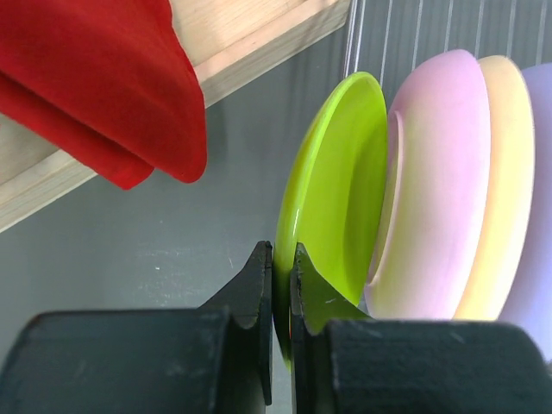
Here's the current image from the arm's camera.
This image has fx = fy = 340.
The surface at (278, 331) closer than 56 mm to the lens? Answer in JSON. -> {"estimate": false}
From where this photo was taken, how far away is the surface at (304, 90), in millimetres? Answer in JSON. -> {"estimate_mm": 356}
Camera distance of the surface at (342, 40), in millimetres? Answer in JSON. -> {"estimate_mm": 356}
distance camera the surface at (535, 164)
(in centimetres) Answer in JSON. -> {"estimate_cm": 14.5}
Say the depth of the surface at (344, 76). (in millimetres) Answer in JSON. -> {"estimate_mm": 354}
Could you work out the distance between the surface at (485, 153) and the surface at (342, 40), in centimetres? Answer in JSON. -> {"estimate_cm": 26.7}
